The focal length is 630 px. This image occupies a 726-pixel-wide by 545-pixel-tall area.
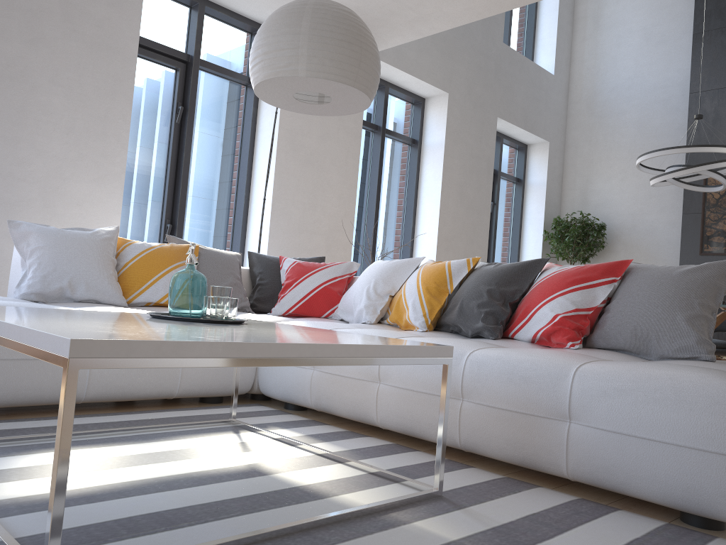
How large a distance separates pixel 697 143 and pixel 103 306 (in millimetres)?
7073

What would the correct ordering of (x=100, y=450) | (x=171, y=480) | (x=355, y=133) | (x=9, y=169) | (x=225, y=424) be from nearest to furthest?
(x=171, y=480) → (x=100, y=450) → (x=225, y=424) → (x=9, y=169) → (x=355, y=133)

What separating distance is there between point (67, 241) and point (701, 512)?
2.93 metres

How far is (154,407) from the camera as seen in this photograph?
9.36ft

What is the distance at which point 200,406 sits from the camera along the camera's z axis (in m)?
2.96

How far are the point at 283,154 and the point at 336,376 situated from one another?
321cm

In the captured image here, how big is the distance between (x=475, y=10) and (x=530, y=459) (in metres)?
4.14

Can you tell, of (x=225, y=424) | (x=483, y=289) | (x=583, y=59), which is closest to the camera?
(x=225, y=424)

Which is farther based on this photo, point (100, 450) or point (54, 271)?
point (54, 271)

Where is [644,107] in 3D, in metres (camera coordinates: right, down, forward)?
(3.72, -2.18, 8.31)

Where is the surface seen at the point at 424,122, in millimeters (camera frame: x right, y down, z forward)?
(717, -1752, 7346)

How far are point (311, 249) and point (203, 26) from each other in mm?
2106

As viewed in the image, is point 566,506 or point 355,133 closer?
point 566,506

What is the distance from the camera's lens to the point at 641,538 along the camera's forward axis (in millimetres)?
1600

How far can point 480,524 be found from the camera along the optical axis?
63.0 inches

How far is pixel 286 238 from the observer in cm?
555

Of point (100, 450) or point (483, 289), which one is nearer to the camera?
point (100, 450)

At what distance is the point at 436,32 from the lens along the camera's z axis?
5584 mm

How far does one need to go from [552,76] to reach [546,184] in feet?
4.95

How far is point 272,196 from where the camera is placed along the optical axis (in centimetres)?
543

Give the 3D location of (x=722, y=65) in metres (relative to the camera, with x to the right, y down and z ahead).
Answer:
(4.22, -2.42, 7.37)

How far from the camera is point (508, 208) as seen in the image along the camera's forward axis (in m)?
8.91

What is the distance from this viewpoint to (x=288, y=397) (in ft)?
9.69
